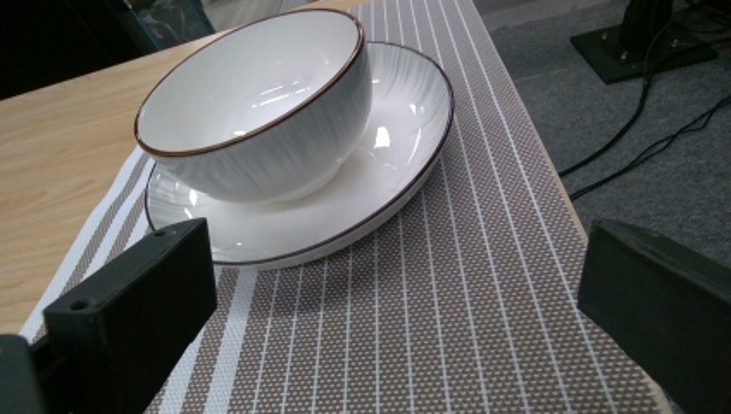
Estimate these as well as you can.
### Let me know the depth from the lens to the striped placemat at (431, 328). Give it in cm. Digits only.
15.1

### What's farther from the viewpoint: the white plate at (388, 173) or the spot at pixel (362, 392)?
white plate at (388, 173)

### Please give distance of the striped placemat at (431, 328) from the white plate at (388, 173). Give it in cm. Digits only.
8.9

